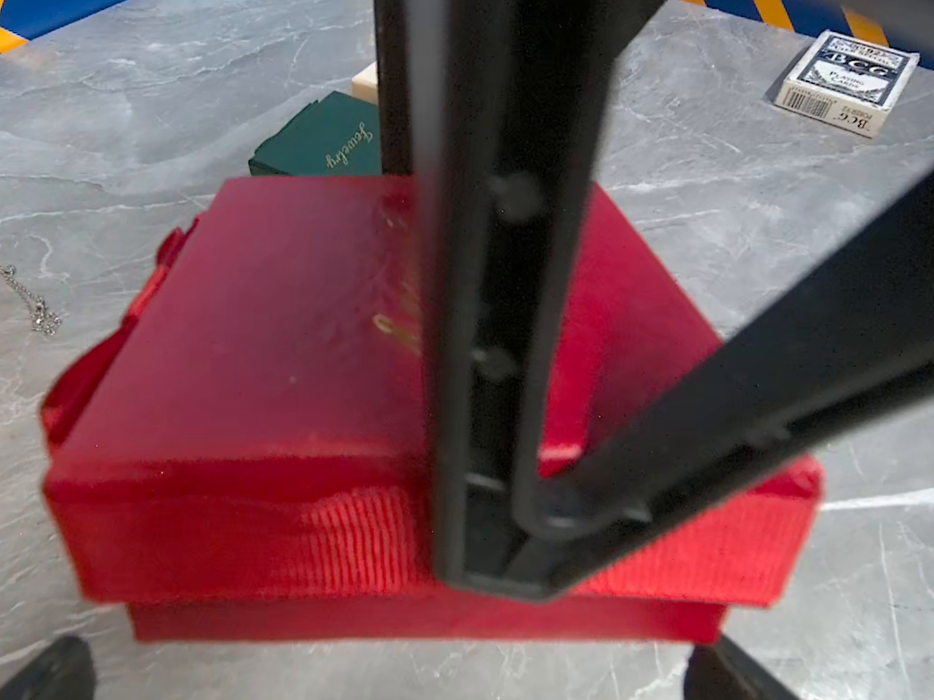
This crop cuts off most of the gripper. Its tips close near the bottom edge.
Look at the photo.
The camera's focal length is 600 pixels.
I need to know whether the green jewelry box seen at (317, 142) is less than 0.7 m from the hand's fingertips. yes
